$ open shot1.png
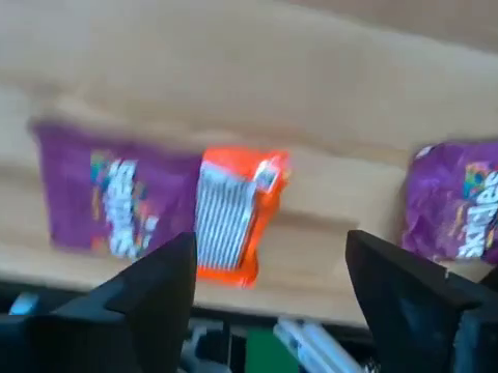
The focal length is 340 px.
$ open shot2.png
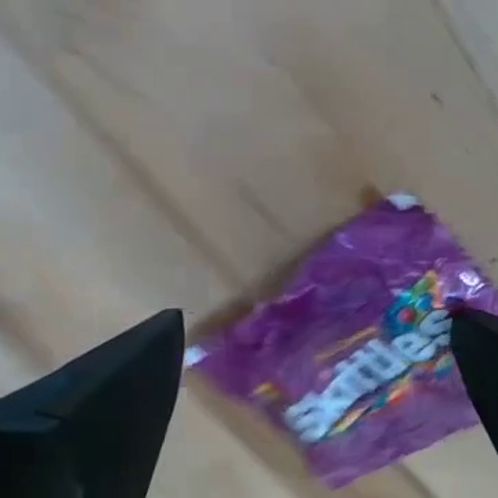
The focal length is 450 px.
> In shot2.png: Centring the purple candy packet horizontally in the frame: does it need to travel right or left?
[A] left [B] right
A
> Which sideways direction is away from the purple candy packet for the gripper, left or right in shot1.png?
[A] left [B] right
A
